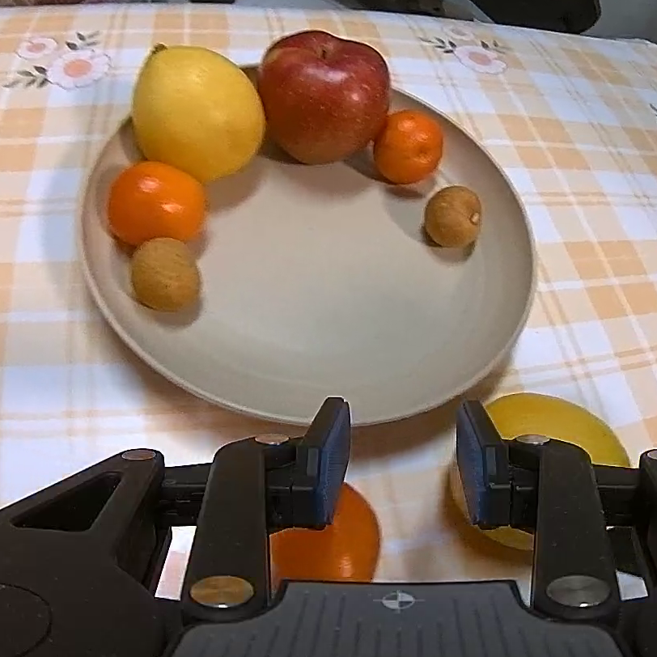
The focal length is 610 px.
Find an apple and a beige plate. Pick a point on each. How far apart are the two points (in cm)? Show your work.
Apple: pixel (324, 89), depth: about 24.7 cm
Beige plate: pixel (328, 294), depth: about 25.0 cm
Gap in the image plane: about 8.6 cm
Depth gap = 25.0 - 24.7 = 0.3 cm
Straight-line distance = sqrt(gap in the image plane^2 + depth gap^2) = sqrt(8.6^2 + 0.3^2) = 8.6 cm
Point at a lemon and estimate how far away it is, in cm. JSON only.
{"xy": [198, 111], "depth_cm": 22.8}
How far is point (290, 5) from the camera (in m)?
1.27
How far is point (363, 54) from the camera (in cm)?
26.1
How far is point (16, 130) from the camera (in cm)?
25.9
